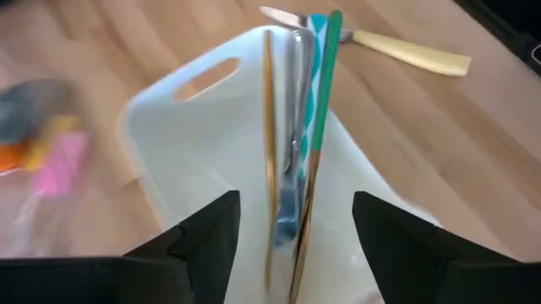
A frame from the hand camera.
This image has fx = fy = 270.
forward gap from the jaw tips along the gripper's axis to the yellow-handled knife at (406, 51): 7.3 in
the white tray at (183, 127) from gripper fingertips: 6.1 in
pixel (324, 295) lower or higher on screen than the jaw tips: lower
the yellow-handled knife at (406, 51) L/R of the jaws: right
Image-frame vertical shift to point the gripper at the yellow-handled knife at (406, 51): up
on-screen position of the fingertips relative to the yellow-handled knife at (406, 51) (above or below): below
